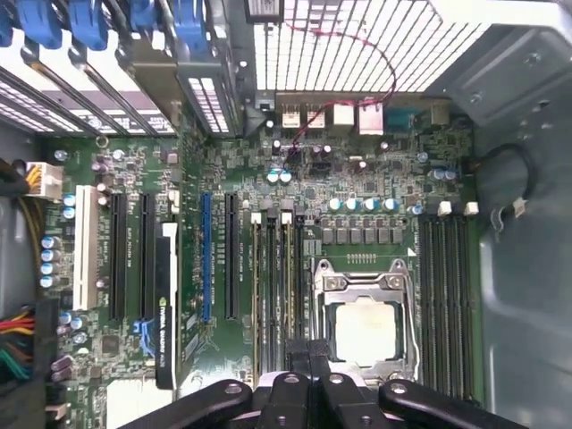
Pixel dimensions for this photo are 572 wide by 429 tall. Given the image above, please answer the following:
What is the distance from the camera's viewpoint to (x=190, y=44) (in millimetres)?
150

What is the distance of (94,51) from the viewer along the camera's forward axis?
0.15 meters

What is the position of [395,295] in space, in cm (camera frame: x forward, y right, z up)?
(25.6, 8.0, -5.5)

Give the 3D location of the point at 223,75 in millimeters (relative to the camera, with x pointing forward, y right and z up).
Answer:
(170, -30, 69)

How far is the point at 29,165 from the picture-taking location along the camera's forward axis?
0.762 ft

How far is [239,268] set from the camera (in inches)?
10.15

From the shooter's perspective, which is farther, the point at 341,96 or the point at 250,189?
the point at 250,189

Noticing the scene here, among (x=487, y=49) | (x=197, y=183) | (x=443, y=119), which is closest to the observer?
(x=487, y=49)

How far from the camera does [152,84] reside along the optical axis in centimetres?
17.4

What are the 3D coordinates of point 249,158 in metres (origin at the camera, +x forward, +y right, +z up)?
(0.265, -0.027, 0.045)

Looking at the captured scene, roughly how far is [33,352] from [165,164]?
0.496 ft

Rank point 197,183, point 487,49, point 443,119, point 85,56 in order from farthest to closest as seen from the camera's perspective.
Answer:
point 443,119, point 197,183, point 487,49, point 85,56

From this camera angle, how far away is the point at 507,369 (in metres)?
0.24

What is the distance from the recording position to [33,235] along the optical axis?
0.803ft

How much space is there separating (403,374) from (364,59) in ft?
0.70

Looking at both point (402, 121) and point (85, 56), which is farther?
point (402, 121)

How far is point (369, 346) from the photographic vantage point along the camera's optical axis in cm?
25.2

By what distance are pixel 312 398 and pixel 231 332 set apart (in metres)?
0.14

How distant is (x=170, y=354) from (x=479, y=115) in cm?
22.9

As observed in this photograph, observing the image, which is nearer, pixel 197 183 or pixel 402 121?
pixel 197 183

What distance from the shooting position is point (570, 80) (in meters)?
0.16

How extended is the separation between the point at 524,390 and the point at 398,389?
6.94 inches

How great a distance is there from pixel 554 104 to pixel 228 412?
0.21 metres
